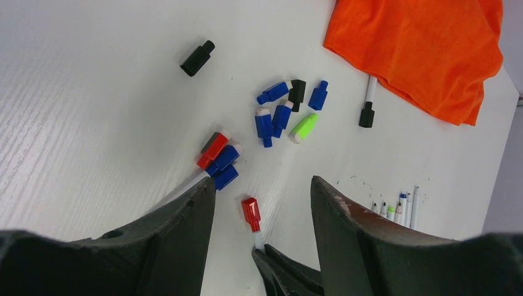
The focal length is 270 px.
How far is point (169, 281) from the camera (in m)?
0.077
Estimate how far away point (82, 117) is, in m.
0.192
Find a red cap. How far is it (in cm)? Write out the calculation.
Location: (249, 203)
Opposite edges: (248, 198), (256, 231)
Apparent size = √((256 − 248)² + (231 − 198)²) = 34 px
True size ≈ 3.6 cm
Depth = focal length × true size ÷ apparent size = 270 × 3.6 ÷ 34 = 28.6 cm
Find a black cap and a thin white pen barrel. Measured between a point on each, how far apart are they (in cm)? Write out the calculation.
Black cap: pixel (197, 60), depth ≈ 22.2 cm
Thin white pen barrel: pixel (373, 80), depth ≈ 35.0 cm
Difference in the image plane ≈ 20.0 cm
Depth difference = 35.0 − 22.2 = 12.8 cm
Total distance = √(difference in the image plane² + depth difference²) = √(20.0² + 12.8²) = 23.7 cm
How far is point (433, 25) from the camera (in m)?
0.380
